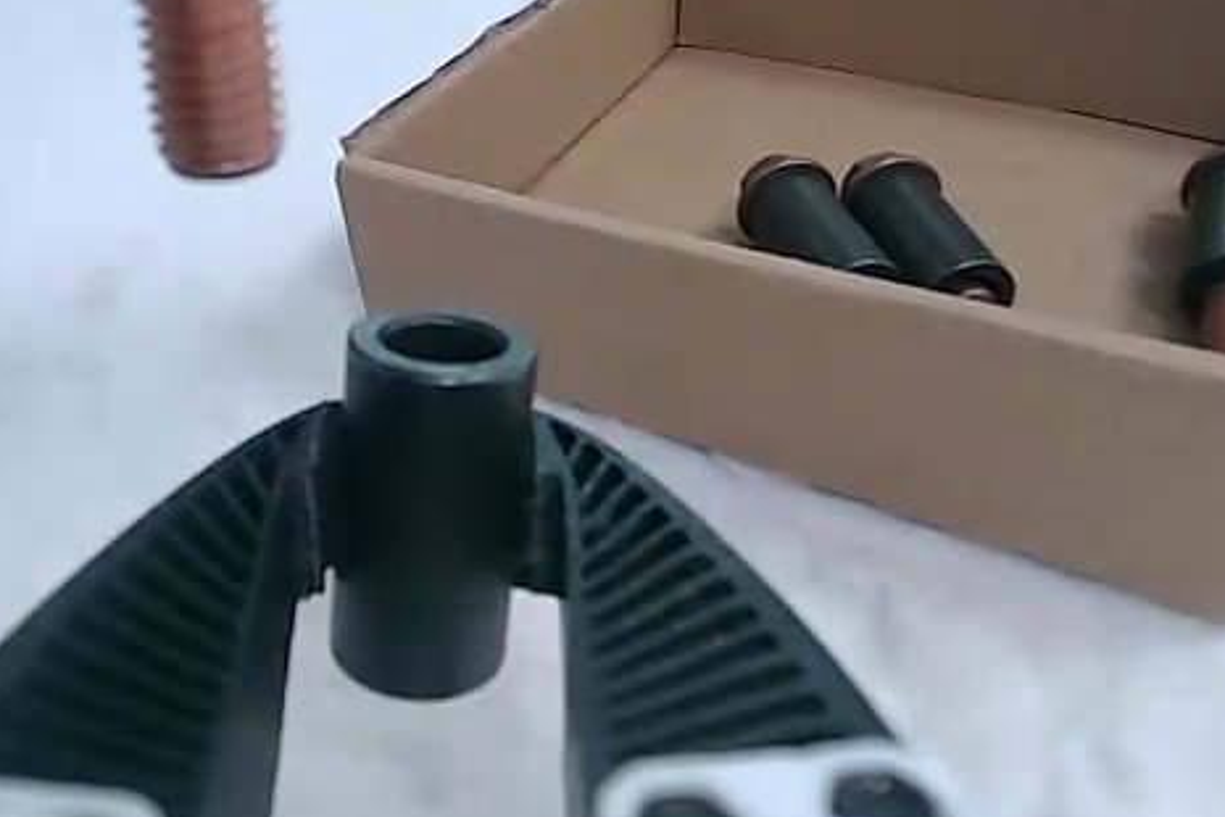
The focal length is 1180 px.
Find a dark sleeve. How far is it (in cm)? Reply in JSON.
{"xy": [433, 488], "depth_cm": 11.6}
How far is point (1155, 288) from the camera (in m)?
0.224
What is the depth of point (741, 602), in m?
0.098
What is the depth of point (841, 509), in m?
0.186
